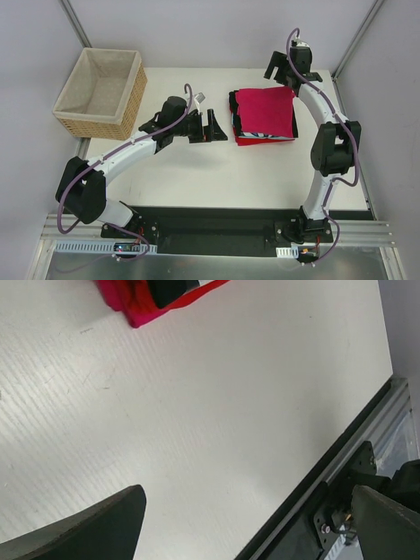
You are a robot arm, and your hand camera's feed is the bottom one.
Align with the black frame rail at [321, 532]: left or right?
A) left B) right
B
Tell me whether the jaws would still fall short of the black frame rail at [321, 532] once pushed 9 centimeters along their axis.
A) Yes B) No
A
